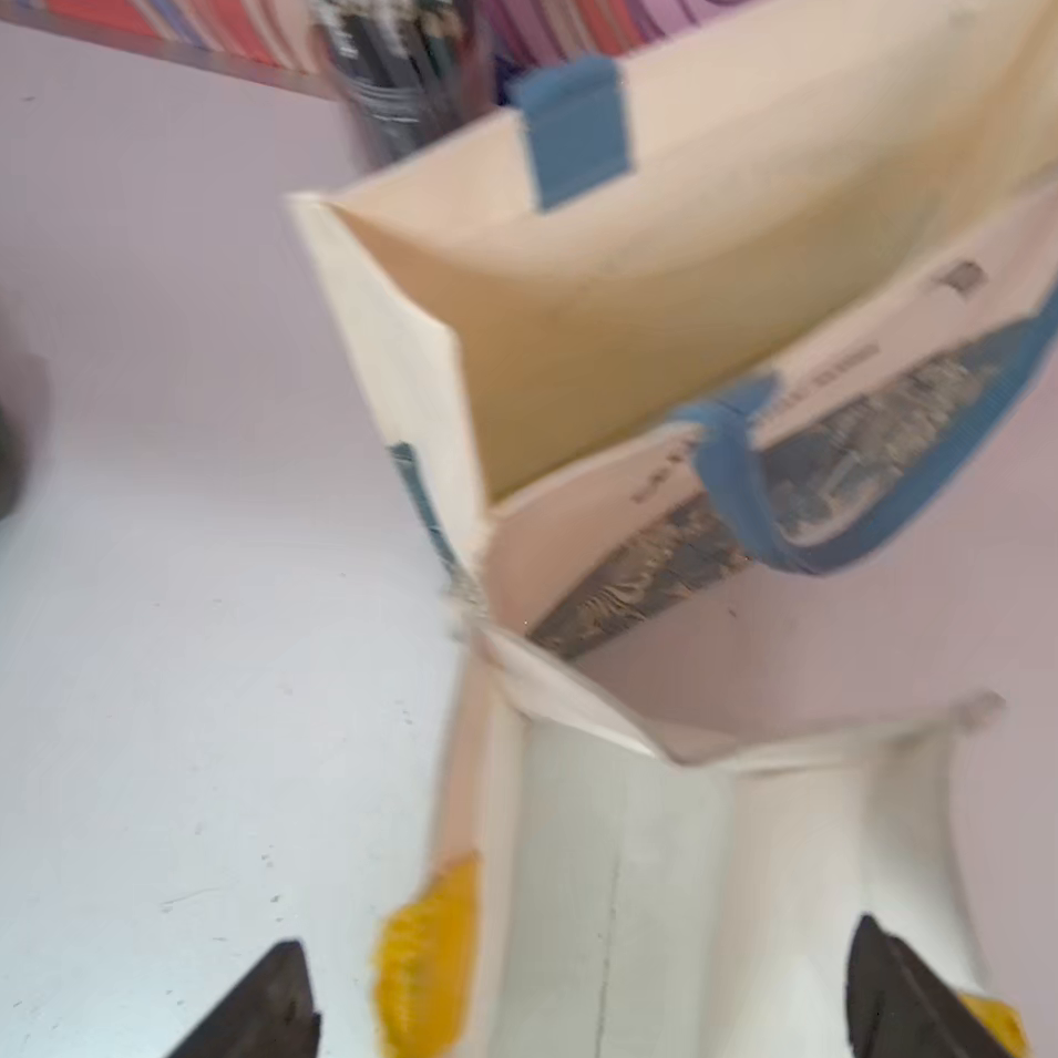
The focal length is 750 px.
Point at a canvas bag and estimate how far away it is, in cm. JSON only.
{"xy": [669, 448], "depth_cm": 21.0}
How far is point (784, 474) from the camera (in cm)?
25.0
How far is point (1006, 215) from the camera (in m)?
0.227
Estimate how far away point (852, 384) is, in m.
0.239
